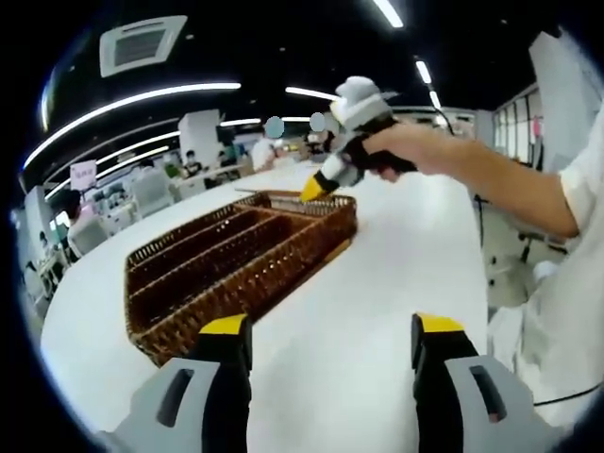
Is the separation between pixel x=387, y=92 and the camera under 2 metres?
Answer:
Nope.
Need depth of pixel x=176, y=145 from the camera. (Unit: m)
Answer:
3.35
Would pixel x=210, y=149 be farther from the viewpoint than pixel x=230, y=76?
Answer:
Yep.
How much distance separates the camera from pixel x=241, y=321 in m?
Answer:
0.10
